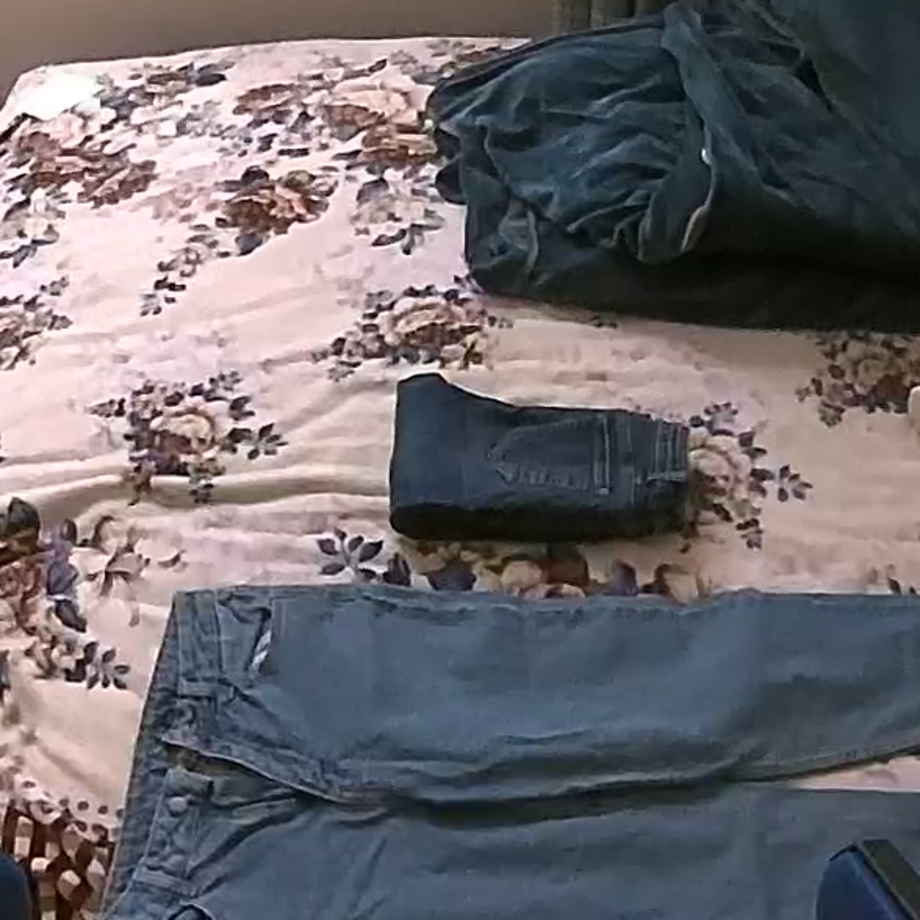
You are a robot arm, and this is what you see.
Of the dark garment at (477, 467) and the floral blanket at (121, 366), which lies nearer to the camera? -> The dark garment is closest.
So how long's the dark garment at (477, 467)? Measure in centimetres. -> 30.1 centimetres or so.
